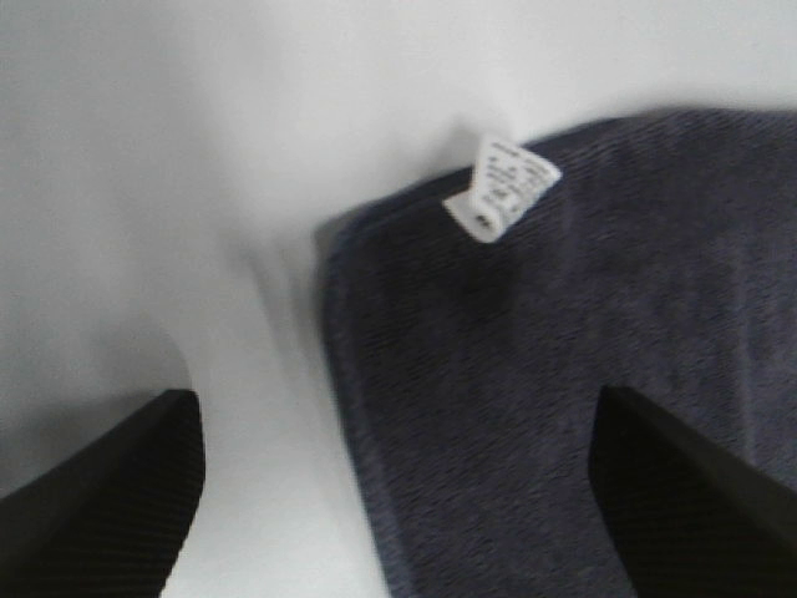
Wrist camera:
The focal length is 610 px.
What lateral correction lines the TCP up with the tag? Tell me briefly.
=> Best guess: 2.7 cm right.
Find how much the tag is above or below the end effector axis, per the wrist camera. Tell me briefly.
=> Offset is 4.3 cm up.
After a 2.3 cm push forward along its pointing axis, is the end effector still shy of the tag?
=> Yes
